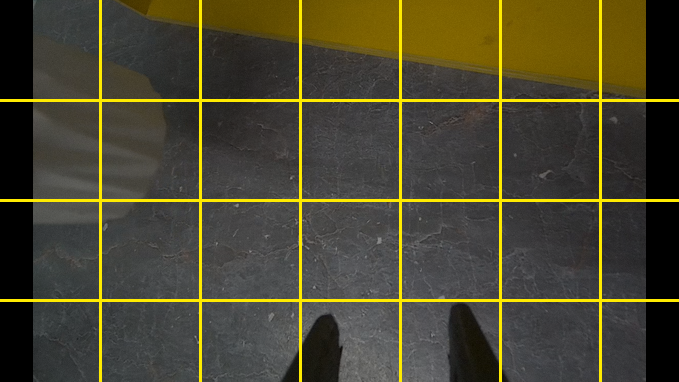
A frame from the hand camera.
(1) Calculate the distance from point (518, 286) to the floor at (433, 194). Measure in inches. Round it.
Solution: 3 inches.
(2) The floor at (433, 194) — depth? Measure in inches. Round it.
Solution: 9 inches.
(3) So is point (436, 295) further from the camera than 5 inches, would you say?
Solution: Yes.
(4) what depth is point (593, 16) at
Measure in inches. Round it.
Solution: 7 inches.
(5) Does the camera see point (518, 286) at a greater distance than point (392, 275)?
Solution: No.
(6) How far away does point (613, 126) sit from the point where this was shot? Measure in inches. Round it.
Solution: 7 inches.
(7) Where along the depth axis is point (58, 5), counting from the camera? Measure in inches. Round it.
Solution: 20 inches.
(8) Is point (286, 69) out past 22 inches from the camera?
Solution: No.
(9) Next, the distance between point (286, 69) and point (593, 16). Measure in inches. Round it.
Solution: 9 inches.
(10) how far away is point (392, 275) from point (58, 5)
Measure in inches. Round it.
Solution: 23 inches.
